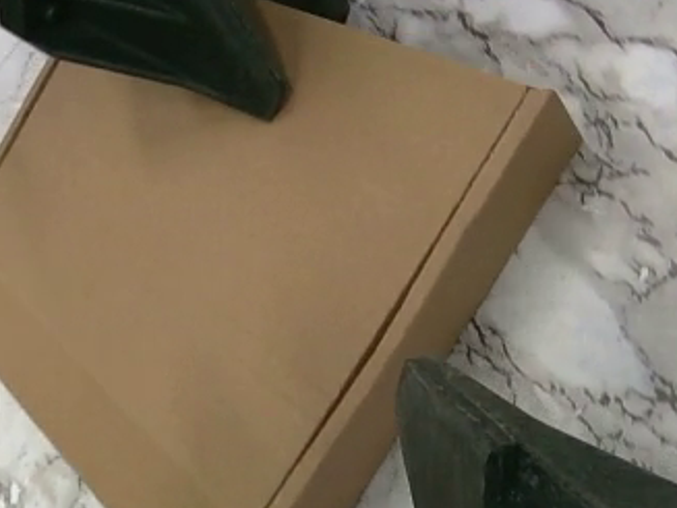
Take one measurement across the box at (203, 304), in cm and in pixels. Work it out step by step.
True size ~ 15.8 cm
Endpoints: (99, 500), (350, 30)
Size in pixels = sqrt((350 - 99)**2 + (500 - 30)**2) = 533 px
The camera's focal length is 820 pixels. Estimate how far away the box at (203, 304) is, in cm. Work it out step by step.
Depth = focal length * true size / size in pixels = 820 * 15.8 / 533 = 24.3 cm
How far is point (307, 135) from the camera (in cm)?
23.6
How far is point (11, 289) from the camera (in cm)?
30.2
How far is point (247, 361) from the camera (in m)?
0.23
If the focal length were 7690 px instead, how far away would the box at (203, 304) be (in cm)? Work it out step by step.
Depth = focal length * true size / size in pixels = 7690 * 15.8 / 533 = 228.0 cm
